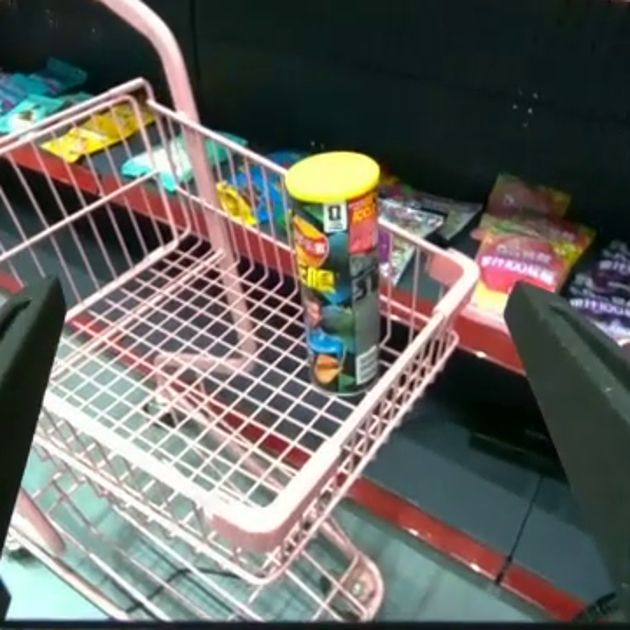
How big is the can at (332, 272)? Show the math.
Physical span ≈ 20.6 cm
Endpoints: (332, 153), (332, 392)
Span in the image = 392 - 153 = 239 px
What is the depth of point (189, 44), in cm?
109.0
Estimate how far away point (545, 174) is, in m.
0.85
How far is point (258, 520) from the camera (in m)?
0.32
